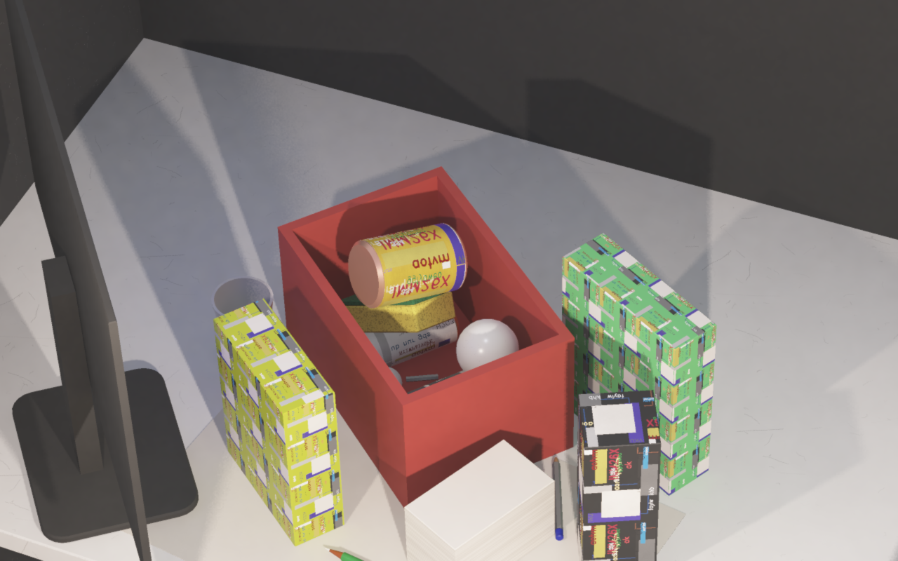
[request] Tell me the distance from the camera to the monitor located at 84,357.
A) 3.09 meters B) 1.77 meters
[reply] A
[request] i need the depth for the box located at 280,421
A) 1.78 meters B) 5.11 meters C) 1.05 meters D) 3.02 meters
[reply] D
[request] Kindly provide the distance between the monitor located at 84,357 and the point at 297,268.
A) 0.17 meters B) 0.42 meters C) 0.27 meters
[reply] C
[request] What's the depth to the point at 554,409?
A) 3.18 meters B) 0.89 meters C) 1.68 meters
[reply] A
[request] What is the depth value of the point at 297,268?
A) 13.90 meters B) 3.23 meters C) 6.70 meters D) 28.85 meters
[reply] B
